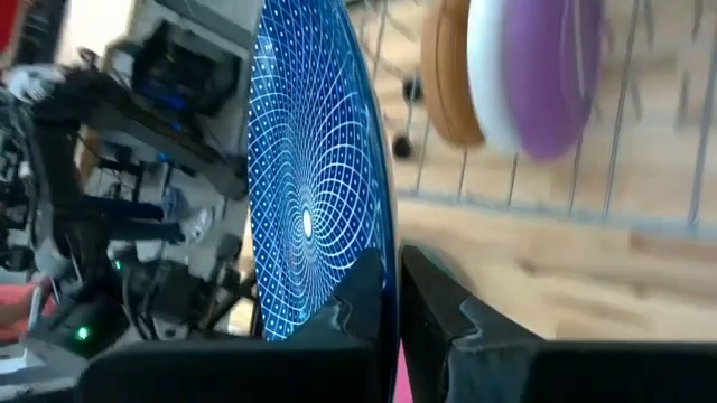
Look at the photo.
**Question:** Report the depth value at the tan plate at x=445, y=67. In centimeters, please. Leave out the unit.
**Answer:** 33.1

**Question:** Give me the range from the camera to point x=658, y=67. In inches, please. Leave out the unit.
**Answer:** 15.2

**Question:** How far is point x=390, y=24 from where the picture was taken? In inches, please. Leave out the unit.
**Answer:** 25.4

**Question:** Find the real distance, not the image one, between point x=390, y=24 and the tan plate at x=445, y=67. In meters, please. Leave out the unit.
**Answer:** 0.370

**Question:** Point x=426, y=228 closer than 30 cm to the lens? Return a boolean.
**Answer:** false

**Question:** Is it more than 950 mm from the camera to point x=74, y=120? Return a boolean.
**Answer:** false

